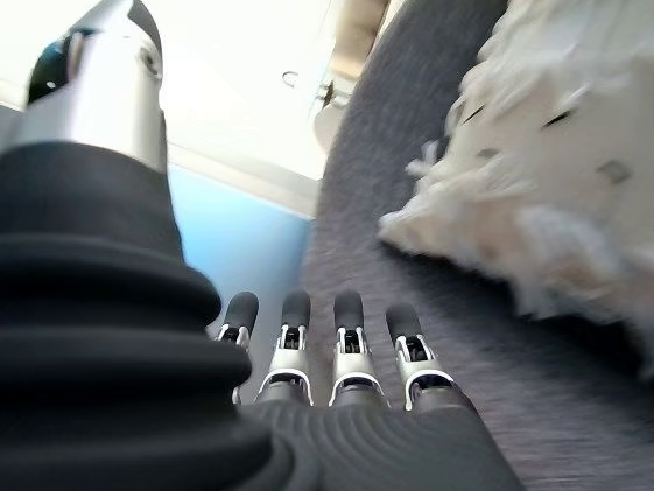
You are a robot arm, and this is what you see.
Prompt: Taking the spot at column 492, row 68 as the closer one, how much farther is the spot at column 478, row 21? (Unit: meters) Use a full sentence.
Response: Depth-wise, the spot at column 478, row 21 exceeds the spot at column 492, row 68 by 0.128 meters.

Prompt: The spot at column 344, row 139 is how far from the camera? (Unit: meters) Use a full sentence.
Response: Measured from the camera, the spot at column 344, row 139 is 0.486 meters away.

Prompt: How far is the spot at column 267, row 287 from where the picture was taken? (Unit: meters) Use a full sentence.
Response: The image puts the spot at column 267, row 287 at a depth of 0.800 meters.

